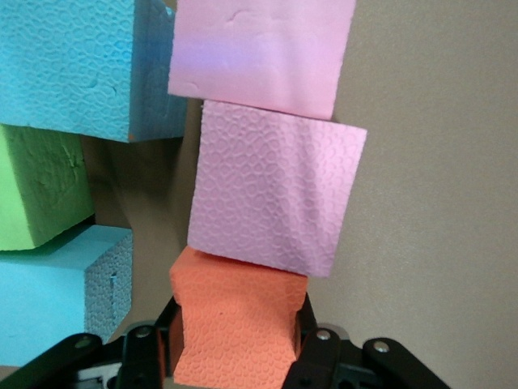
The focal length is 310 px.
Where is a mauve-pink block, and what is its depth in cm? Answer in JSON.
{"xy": [276, 174], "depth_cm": 11.7}
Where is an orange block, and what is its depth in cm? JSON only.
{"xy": [239, 305], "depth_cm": 13.1}
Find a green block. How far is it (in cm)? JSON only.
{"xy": [45, 198], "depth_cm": 15.3}
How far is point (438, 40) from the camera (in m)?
0.154
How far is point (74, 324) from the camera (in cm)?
15.3
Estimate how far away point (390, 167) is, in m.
0.171
